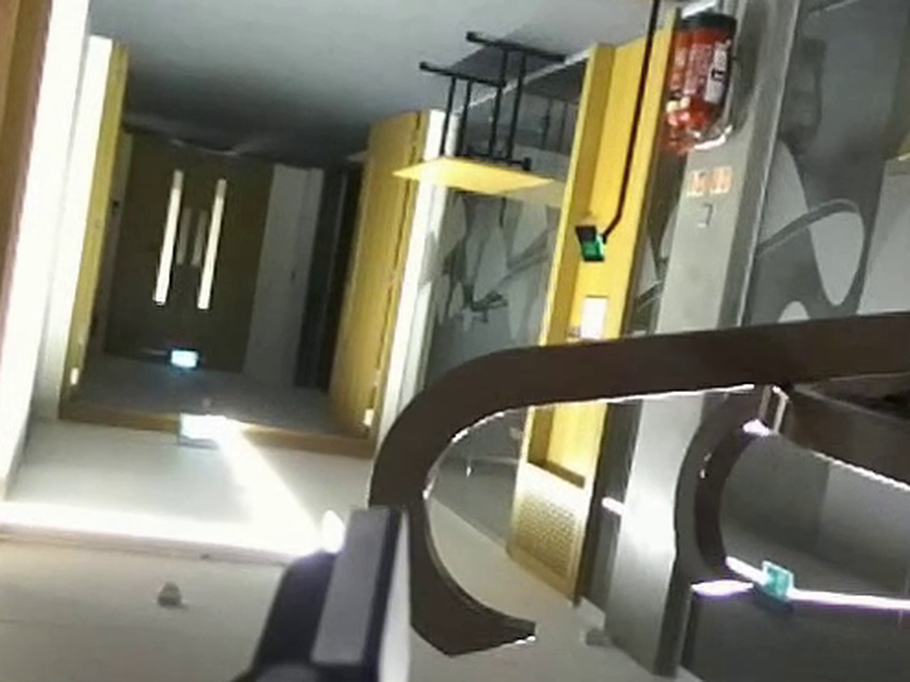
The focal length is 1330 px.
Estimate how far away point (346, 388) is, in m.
8.02
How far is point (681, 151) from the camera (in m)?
5.92
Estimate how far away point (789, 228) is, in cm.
528.3
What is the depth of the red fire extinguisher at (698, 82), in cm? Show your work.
Physical size ≈ 59.3 cm
Edge pixels: (690, 147), (707, 11)
Size in pixels = √((707 - 690)² + (147 - 11)²) = 137 px
Depth = focal length × physical size / size in pixels = 1330 × 59.3 / 137 = 575.7 cm
